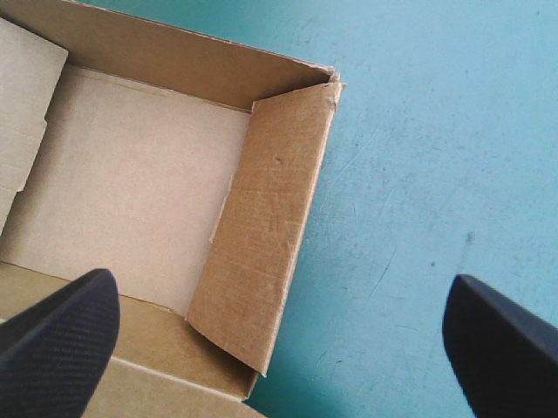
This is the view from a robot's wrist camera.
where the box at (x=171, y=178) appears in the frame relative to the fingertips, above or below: above
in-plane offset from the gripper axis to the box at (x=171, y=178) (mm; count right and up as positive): [-89, -44]
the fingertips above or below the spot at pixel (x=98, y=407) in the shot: above
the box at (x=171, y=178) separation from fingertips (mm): 251
